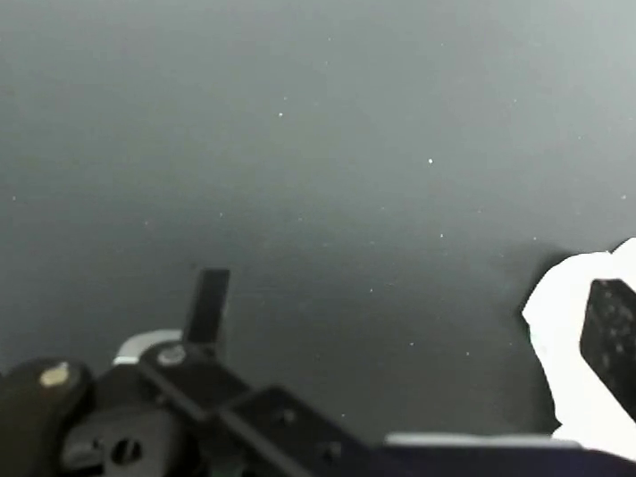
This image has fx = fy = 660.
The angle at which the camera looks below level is 74 degrees.
